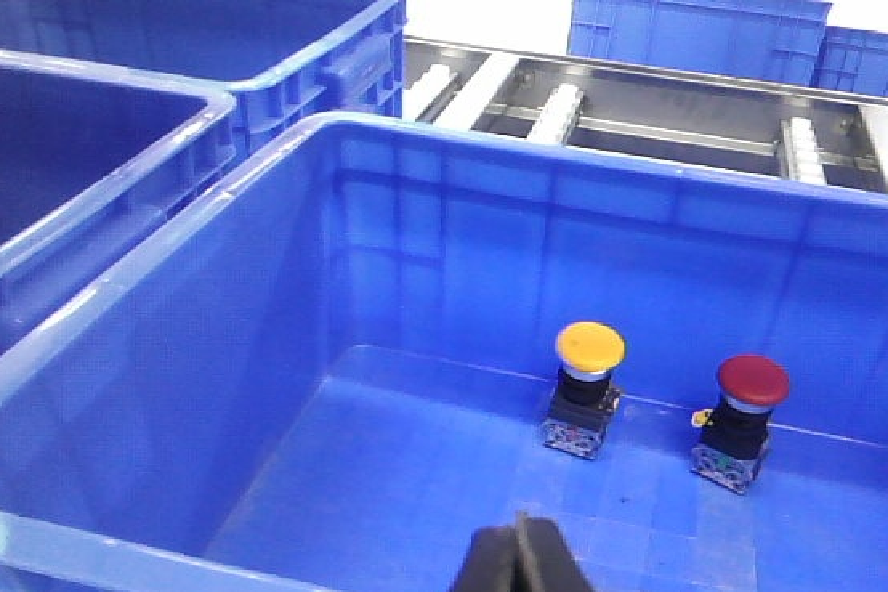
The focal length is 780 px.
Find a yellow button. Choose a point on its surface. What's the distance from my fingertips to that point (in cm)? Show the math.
Where the fingertips would meet: at (517, 581), depth ≈ 11.7 cm
Yellow button: at (590, 345), depth ≈ 42.1 cm
Forward = object depth − fingertip depth = 42.1 − 11.7 = 30.4 cm
Right of the fingertips ≈ 4.1 cm
Down from the fingertips ≈ -4.4 cm
Total distance = √(forward² + right² + down²) = √(30.4² + 4.1² + (-4.4)²) = 31.0 cm
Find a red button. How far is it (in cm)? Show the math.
Pixel: (750, 377)
Opposite edges: (718, 380), (787, 380)
Apparent span = 787 − 718 = 69 px
Real span ≈ 3.6 cm
Depth = focal length × real span ÷ apparent span = 780 × 3.6 ÷ 69 = 40.7 cm
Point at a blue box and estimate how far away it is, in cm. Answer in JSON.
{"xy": [258, 441], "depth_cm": 42.3}
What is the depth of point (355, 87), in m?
0.59
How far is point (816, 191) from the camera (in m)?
0.40
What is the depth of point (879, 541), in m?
0.42
